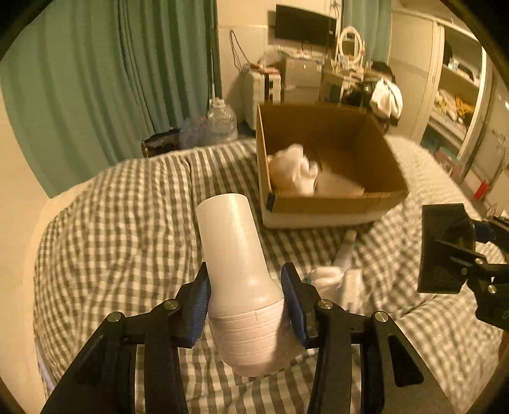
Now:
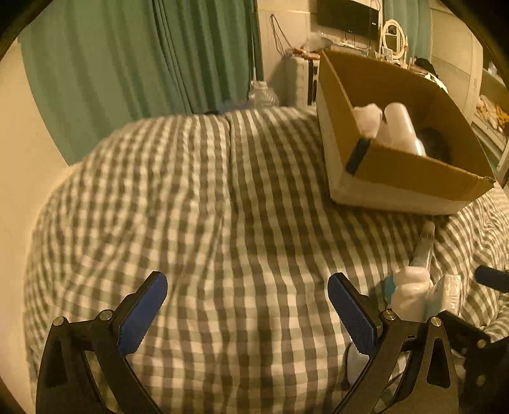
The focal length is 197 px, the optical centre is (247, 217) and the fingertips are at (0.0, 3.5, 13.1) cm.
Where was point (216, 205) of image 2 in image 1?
[185, 237]
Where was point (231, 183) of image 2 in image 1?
[194, 219]
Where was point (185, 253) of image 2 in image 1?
[170, 272]
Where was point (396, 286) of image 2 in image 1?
[311, 280]
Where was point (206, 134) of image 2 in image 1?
[172, 179]
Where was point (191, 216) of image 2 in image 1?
[170, 246]
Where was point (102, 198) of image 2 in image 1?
[104, 238]
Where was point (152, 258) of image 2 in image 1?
[149, 277]
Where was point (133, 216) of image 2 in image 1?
[130, 250]
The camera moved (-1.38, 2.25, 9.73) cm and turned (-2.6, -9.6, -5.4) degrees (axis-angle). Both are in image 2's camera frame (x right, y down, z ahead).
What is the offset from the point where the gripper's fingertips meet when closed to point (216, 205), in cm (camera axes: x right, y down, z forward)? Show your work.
Match in image 1: (185, 237)
Lens distortion: small
Corrected for the turn = (185, 237) rotated by (2.6, 9.6, 5.4) degrees = (219, 223)
Disparity in y = 223 - 205 = 18 px
Pixels from centre = 223 - 217 = 6 px
Depth = (focal length * move down - pixels from centre * move ahead) / disparity = (197 * 2.25 - 6 * 9.73) / 18 = (443.25 - 58.38) / 18 = 384.87 / 18 = 21.4 cm
Right of the camera = (x - centre x) * depth / focal length = (216 - 247) * 21.4 / 197 = -3.4 cm
Down from the camera = (y - centre y) * depth / focal length = (205 - 217) * 21.4 / 197 = -1.3 cm
Offset = (right, down, depth) - fingertips = (-3.4, -1.3, 21.4) - (0.0, 3.5, 13.1) = (-3.4, -4.8, 8.3) cm
Would closing now pinch that exact spot? no
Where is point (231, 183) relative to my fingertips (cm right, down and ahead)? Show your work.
Match in image 1: (194, 219)
Lens distortion: small
Corrected for the turn = (194, 219) rotated by (2.6, 9.6, 5.4) degrees = (229, 207)
Disparity in y = 207 - 183 = 24 px
Pixels from centre = 207 - 217 = -10 px
Depth = (focal length * move down - pixels from centre * move ahead) / disparity = (197 * 2.25 - (-10) * 9.73) / 24 = (443.25 - (-97.3)) / 24 = 540.55 / 24 = 22.5 cm
Right of the camera = (x - centre x) * depth / focal length = (231 - 247) * 22.5 / 197 = -1.8 cm
Down from the camera = (y - centre y) * depth / focal length = (183 - 217) * 22.5 / 197 = -3.9 cm
Offset = (right, down, depth) - fingertips = (-1.8, -3.9, 22.5) - (0.0, 3.5, 13.1) = (-1.8, -7.4, 9.4) cm
Would closing now pinch that exact spot? no
